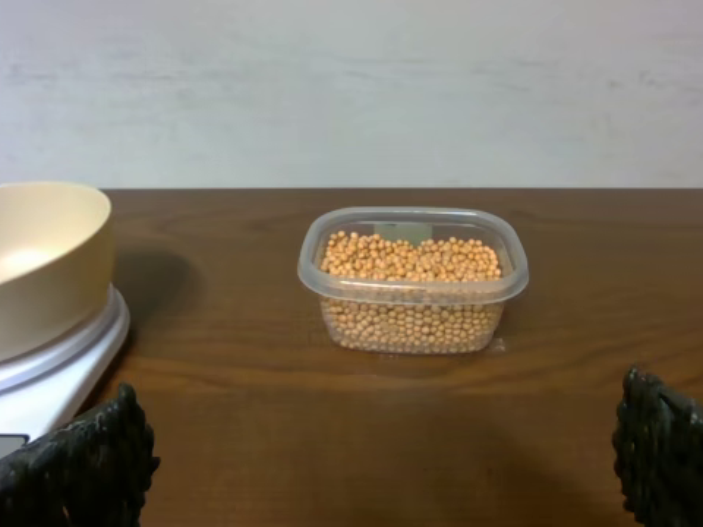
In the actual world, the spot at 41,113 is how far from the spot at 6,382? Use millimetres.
It's about 420 mm.
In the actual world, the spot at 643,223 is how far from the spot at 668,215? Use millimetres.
It's about 42 mm.
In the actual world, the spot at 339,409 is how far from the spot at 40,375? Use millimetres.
It's about 193 mm.
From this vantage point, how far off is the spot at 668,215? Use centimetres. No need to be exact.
The camera is 54 cm from the spot at 668,215.
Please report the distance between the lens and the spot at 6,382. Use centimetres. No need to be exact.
It's 30 cm away.
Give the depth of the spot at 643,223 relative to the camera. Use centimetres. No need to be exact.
Approximately 52 cm.
